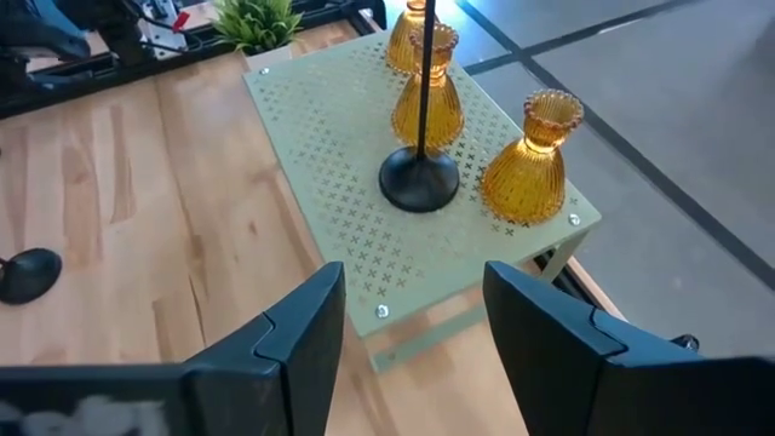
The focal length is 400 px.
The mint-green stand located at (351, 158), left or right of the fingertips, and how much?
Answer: Left: 4.3 cm
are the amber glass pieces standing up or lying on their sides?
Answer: they're all standing upright.
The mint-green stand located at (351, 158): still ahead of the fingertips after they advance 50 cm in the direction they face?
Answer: Nope
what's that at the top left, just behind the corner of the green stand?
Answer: a green plant in a pale pot
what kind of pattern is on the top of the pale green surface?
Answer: it has rows of little x-shaped cutouts.
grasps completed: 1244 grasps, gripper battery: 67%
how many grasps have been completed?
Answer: 1244 grasps
